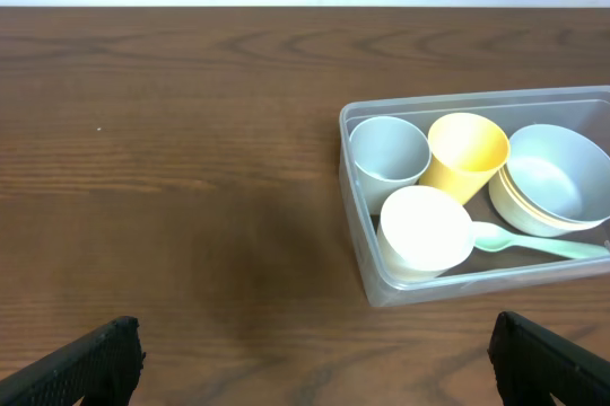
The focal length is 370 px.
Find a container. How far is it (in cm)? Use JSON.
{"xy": [595, 111], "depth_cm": 39.5}
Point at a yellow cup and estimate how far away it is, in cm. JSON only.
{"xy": [468, 140], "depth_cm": 37.2}
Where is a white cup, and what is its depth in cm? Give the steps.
Position in the image: (425, 235)
Opposite edges: (379, 245), (468, 216)
Size in pixels = √((468 − 379)² + (245 − 216)²) = 94 px
Actual size ≈ 8.0 cm
Distance from the camera = focal length × actual size ÷ size in pixels = 370 × 8.0 ÷ 94 = 31.5 cm
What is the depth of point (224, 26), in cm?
55.8
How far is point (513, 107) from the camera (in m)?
0.383
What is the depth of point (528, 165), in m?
0.421
